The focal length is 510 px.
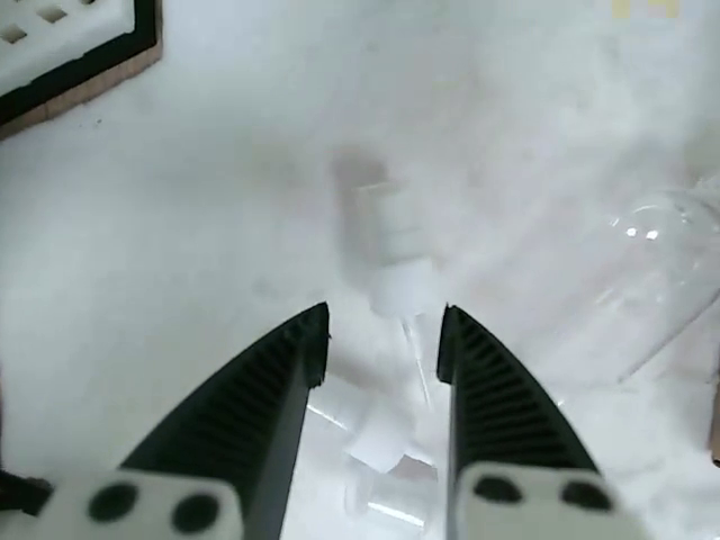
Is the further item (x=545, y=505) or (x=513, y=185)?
(x=513, y=185)

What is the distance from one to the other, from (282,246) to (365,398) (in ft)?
0.21

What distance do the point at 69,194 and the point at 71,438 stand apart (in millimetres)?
81

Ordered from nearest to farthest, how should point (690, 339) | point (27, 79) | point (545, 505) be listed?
point (545, 505), point (27, 79), point (690, 339)

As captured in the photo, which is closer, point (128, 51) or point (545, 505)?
point (545, 505)

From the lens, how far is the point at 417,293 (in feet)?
0.60

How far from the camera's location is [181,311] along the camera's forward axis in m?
0.17

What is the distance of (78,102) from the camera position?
163 millimetres

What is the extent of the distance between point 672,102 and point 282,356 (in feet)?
0.60

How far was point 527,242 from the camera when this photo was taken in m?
0.19

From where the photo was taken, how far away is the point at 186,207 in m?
0.17

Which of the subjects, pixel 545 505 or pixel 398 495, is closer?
pixel 545 505

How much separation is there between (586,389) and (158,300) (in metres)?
0.17

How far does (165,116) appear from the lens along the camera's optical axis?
0.16 meters

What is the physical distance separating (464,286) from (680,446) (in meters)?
0.13

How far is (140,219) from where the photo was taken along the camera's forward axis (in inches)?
6.56

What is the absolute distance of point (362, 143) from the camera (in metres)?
0.18

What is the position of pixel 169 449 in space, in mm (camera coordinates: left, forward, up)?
(33, 84, -30)

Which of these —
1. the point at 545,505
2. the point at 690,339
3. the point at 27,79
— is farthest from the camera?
the point at 690,339

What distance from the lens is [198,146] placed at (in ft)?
0.55

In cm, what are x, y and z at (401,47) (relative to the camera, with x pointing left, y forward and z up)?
(-1.1, 17.4, 7.6)

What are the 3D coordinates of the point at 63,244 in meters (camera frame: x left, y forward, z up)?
(0.098, 0.163, 0.008)

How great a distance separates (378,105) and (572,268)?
0.10 metres
